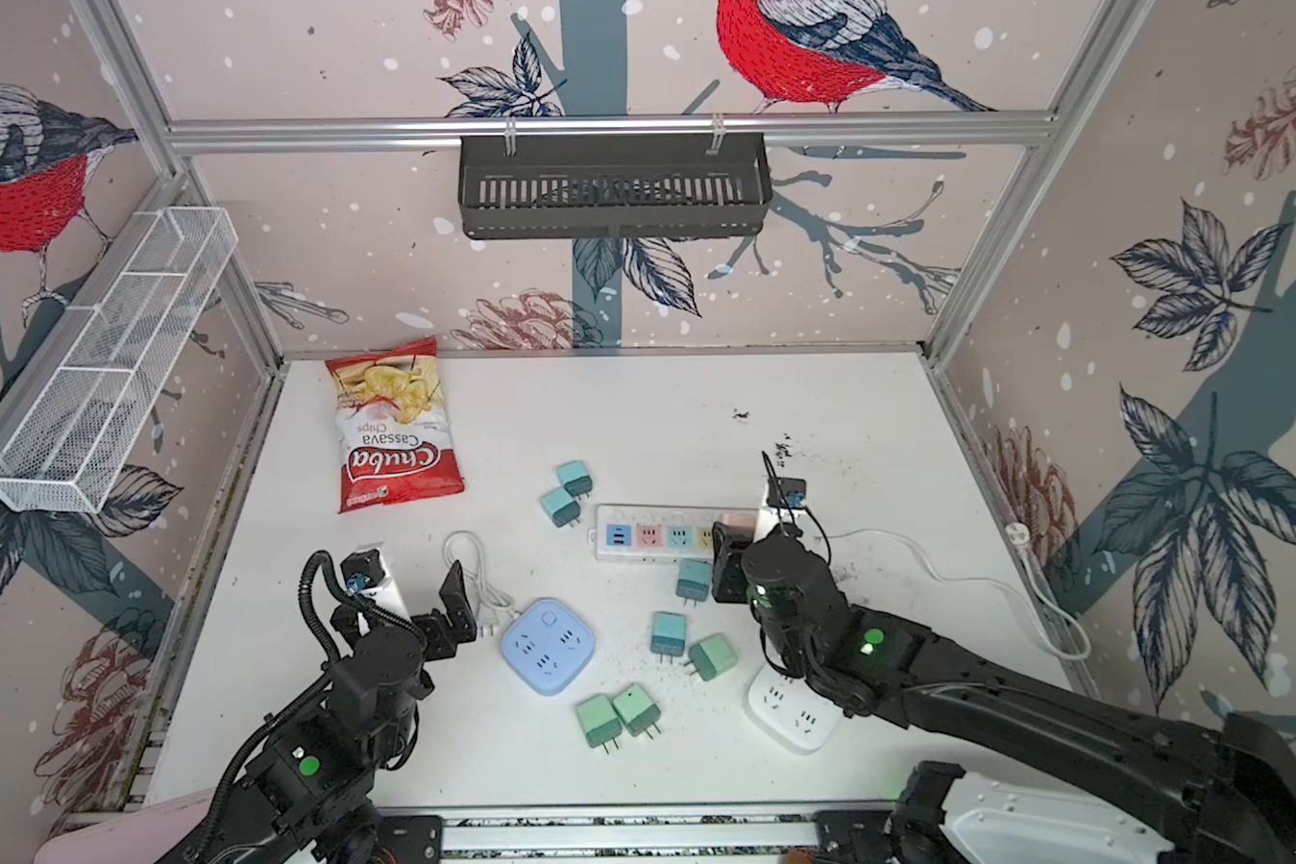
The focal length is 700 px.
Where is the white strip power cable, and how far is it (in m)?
(830, 477), 1.068 m
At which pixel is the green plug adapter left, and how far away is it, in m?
(597, 714), 0.835 m
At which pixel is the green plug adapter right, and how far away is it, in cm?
(639, 714), 82.0 cm
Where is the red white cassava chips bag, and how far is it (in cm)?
(396, 444), 106.1 cm
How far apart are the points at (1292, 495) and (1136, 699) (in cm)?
34.2
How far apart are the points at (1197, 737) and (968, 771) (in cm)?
24.4
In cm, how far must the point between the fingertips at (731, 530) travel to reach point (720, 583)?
11.0
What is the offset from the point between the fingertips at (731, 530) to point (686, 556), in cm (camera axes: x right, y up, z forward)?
-3.1, -5.9, 13.1
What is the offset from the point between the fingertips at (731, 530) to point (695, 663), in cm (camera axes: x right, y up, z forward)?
-3.3, -17.6, 5.3
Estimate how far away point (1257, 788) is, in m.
0.454
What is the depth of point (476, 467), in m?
1.072
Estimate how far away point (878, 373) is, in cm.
119.8
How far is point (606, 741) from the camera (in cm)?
81.0
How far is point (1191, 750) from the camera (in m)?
0.443
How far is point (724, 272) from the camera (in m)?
1.169
